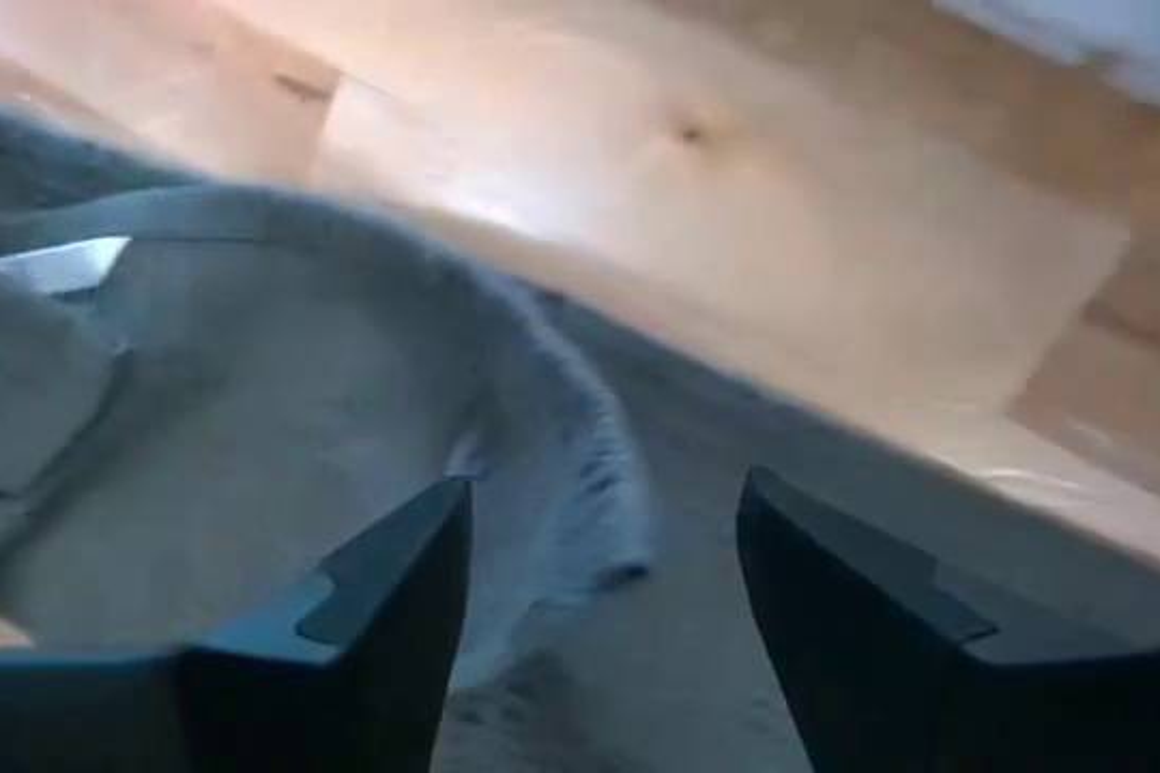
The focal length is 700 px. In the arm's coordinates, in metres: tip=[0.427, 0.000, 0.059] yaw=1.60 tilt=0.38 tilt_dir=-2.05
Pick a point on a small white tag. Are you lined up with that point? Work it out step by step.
Small white tag: at (61, 269)
Spot straight below the gripper: (680, 417)
Error right in the picture: about -0.187 m
Error up in the picture: about 0.034 m
Picture right, in the arm's axes = (cos(yaw), sin(yaw)) = (cos(1.60), sin(1.60)) = (-0.029, 1.000)
Picture up, in the arm's axes = (-sin(yaw), cos(yaw)) = (-1.000, -0.029)
Move = error right * picture right + error up * picture up = -0.187 * (-0.029, 1.000) + 0.034 * (-1.000, -0.029) = (-0.029, -0.188) m
Goal = tip + move = (0.427, 0.000) + (-0.029, -0.188) = (0.398, -0.188) m
Length of the move = sqrt((-0.029)^2 + (-0.188)^2) = 0.190 m
Lined up (within 0.02 m)? 0.190 >= 0.02, so no
